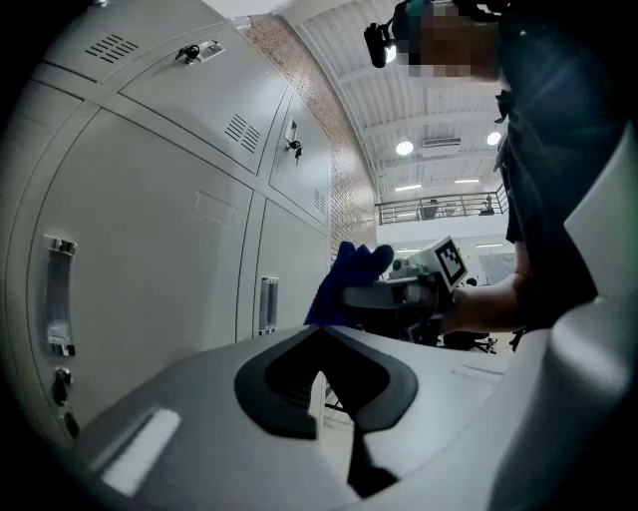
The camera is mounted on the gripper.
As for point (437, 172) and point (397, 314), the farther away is point (437, 172).
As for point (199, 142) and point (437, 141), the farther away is point (437, 141).
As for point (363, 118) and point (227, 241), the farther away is point (363, 118).
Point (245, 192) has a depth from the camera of 22.4 centimeters.
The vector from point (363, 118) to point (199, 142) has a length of 503.1 centimeters.
